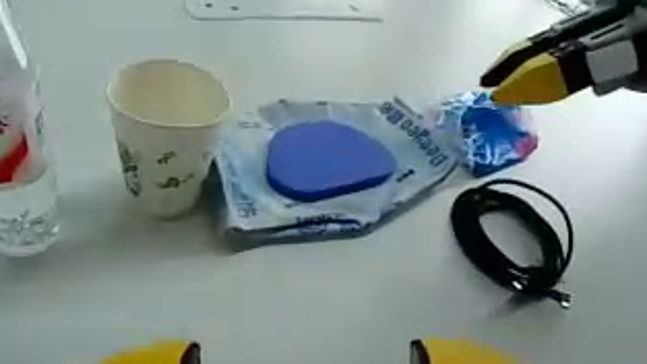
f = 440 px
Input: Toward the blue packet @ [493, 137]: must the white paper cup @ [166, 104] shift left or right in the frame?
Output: right
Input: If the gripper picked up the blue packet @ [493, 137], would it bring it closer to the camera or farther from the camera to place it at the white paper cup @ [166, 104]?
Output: closer
